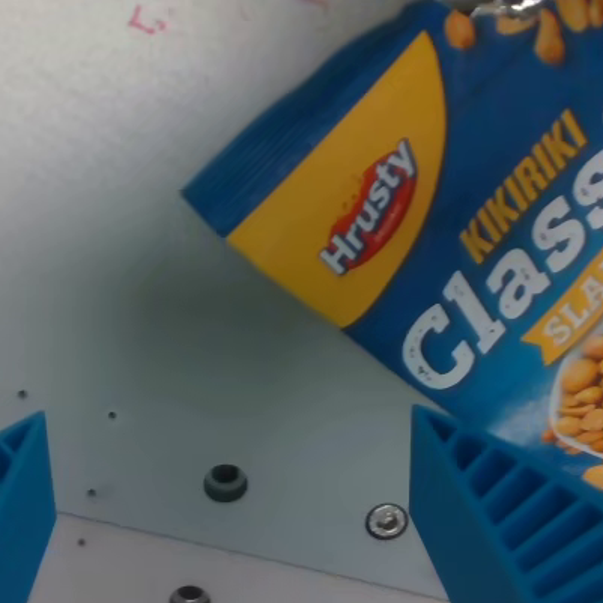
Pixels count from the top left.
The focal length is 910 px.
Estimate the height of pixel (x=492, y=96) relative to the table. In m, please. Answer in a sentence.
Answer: It's 0.032m up.
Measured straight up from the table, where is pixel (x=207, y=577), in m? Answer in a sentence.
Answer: It's 0.000m up.
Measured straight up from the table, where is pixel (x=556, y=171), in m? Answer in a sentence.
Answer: It's 0.034m up.
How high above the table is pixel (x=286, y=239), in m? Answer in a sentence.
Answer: It's 0.035m up.
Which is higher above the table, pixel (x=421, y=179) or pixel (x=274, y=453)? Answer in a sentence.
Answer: Pixel (x=421, y=179) is higher.
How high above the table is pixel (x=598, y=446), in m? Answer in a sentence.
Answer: It's 0.023m up.
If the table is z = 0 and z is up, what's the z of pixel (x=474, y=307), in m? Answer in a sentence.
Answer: It's 0.033m up.
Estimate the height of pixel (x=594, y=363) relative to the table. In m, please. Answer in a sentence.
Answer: It's 0.033m up.
